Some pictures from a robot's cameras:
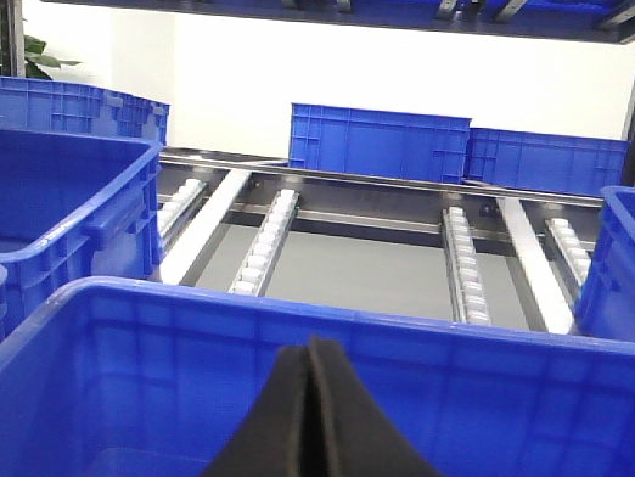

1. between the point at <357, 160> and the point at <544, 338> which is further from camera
Probably the point at <357, 160>.
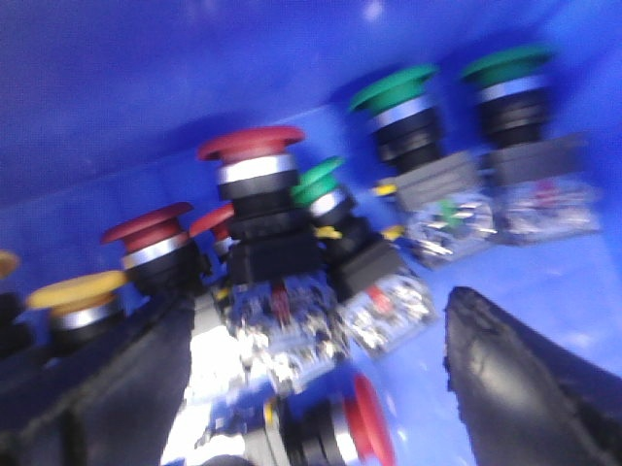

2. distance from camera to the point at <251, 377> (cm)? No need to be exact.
Its depth is about 19 cm.
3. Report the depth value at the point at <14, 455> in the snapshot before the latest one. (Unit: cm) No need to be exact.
Depth: 37 cm.
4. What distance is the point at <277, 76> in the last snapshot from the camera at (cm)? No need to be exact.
Close to 16 cm.
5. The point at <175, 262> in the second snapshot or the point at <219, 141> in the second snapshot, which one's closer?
The point at <219, 141> in the second snapshot, it seems.
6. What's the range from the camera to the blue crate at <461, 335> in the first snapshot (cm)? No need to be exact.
I'd say 41 cm.
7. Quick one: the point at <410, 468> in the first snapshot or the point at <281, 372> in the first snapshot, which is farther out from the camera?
The farther one is the point at <281, 372> in the first snapshot.
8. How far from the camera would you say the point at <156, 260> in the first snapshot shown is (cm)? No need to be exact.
About 74 cm from the camera.
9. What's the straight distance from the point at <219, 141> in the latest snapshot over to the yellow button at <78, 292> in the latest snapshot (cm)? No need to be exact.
I'd say 8 cm.
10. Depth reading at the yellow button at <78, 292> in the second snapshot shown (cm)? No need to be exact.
Depth: 17 cm.
